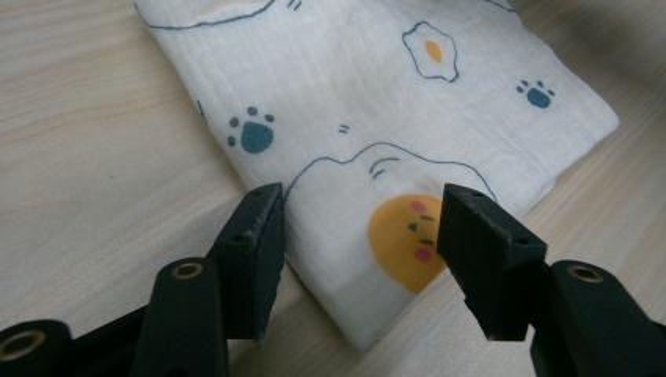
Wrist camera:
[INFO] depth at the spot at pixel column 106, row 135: 0.11 m
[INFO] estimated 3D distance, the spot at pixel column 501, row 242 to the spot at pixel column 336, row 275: 0.05 m
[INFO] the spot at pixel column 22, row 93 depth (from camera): 0.11 m
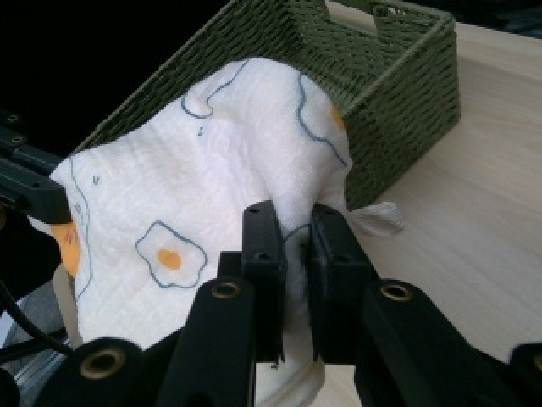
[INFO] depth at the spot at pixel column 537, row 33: 1.19 m
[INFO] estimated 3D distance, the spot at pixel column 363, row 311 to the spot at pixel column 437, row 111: 0.32 m
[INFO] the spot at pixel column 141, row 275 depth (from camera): 0.14 m
